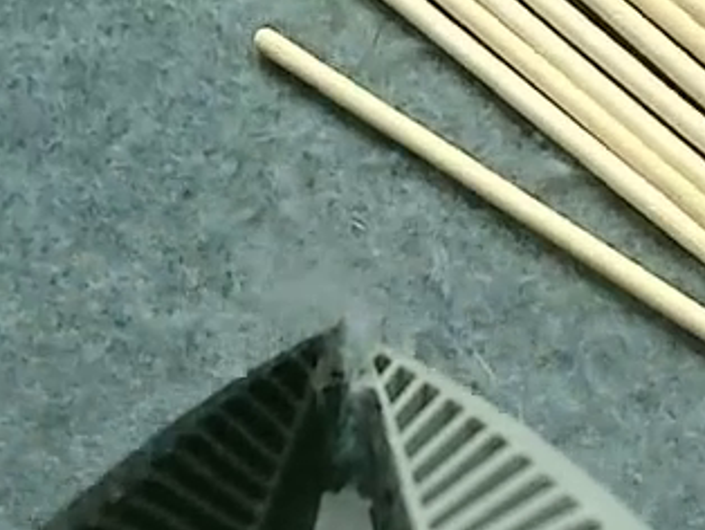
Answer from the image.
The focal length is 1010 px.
camera depth of the surface at (517, 41): 20.9 centimetres.
range to the surface at (564, 501): 9.5 centimetres.
the surface at (380, 306) z-depth: 21.4 centimetres.
the surface at (32, 340) camera depth: 22.8 centimetres.
the surface at (414, 436) distance from lens: 10.9 centimetres.
the surface at (200, 335) depth from viewpoint: 22.1 centimetres.
